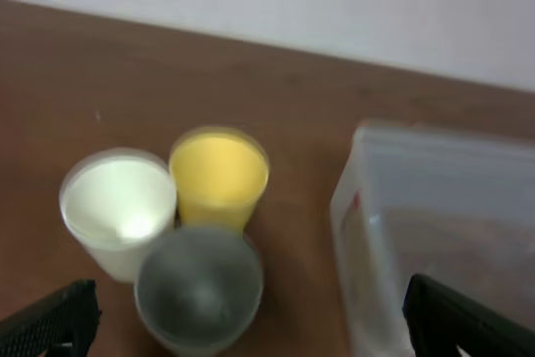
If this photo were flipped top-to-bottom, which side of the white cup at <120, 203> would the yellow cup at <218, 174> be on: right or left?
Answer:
right
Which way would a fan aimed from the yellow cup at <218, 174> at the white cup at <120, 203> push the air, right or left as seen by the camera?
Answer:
left
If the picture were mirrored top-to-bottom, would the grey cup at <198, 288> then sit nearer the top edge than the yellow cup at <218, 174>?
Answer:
yes
